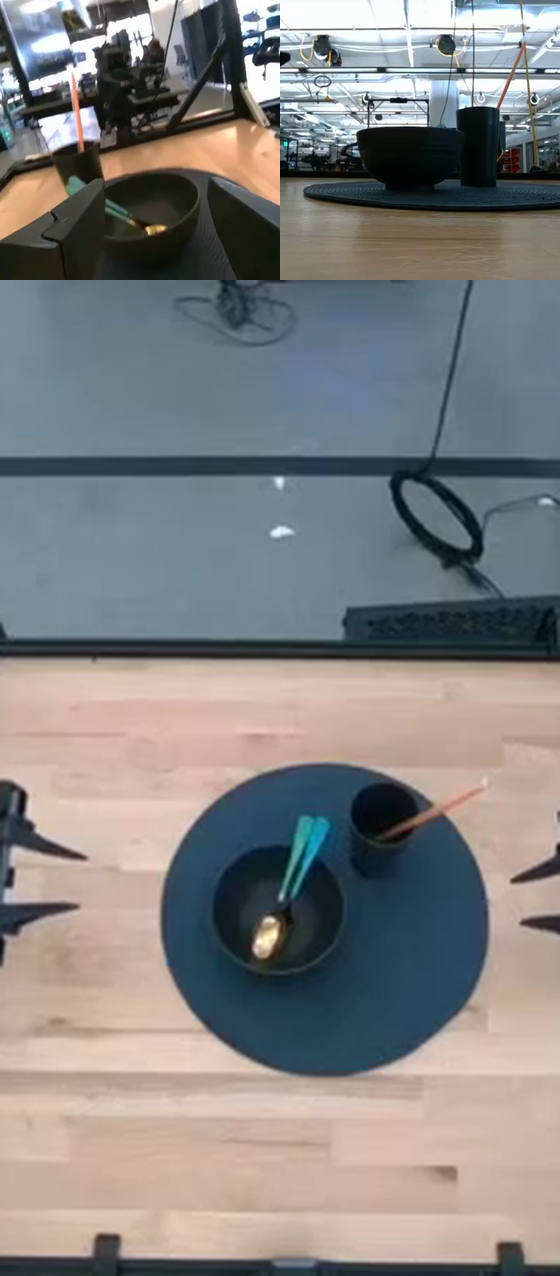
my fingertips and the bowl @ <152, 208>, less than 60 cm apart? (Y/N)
Y.
